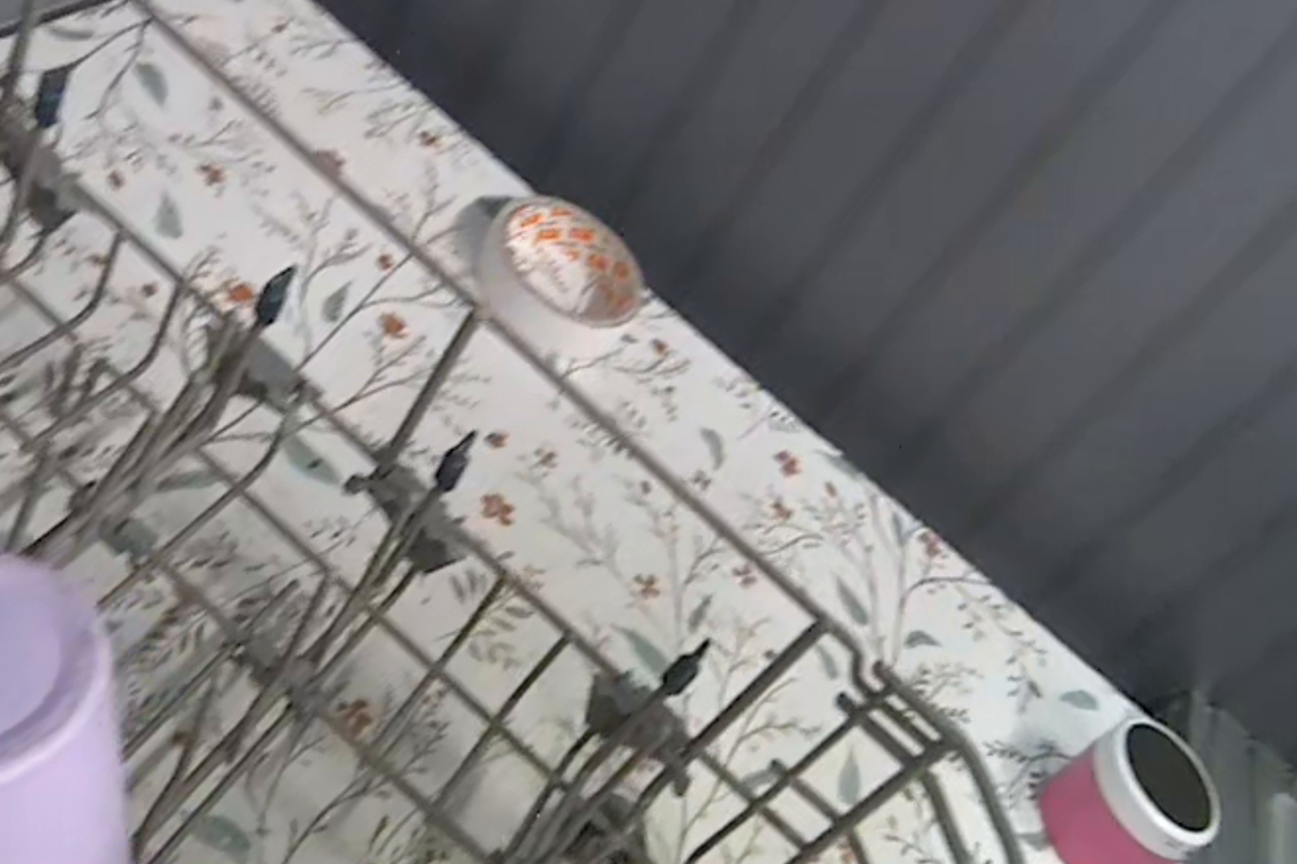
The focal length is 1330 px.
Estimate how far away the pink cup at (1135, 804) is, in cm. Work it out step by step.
Real span: about 7.9 cm
Edges: (1060, 855), (1199, 762)
Span in pixels = sqrt((1199 - 1060)^2 + (855 - 762)^2) = 167 px
Depth = focal length * real span / span in pixels = 1330 * 7.9 / 167 = 62.9 cm
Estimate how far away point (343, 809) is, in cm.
47.8
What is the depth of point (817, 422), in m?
0.82
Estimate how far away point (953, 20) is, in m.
0.69
